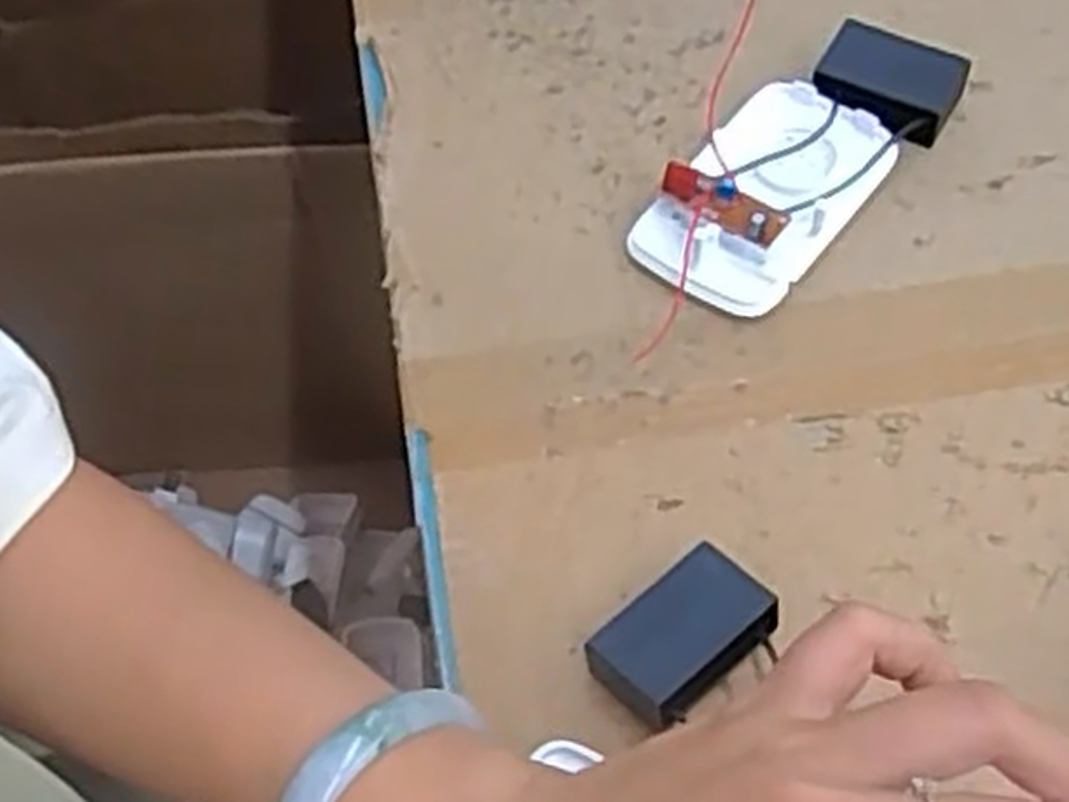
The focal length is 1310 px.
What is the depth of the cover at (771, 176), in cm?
44.3
